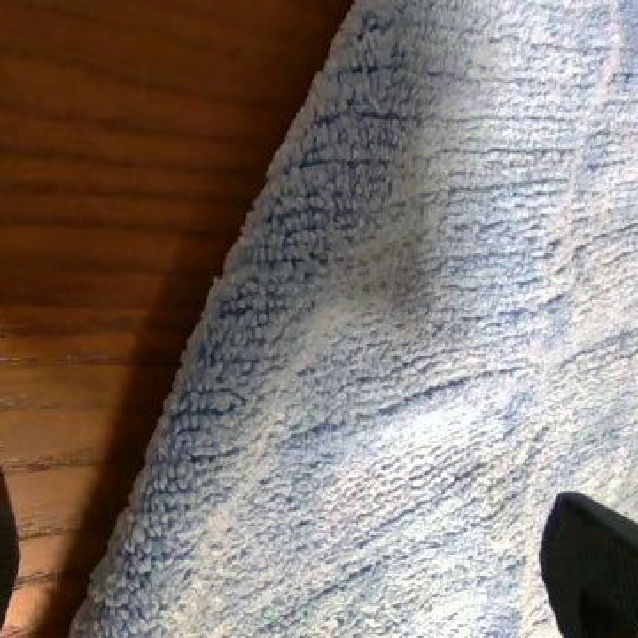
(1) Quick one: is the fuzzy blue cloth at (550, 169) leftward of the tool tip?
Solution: no
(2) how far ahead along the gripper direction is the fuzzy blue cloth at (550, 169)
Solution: 8.6 cm along the approach axis.
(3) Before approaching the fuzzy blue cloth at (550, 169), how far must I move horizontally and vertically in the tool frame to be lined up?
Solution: You'd move 7.6 cm to the right and 4.1 cm up.
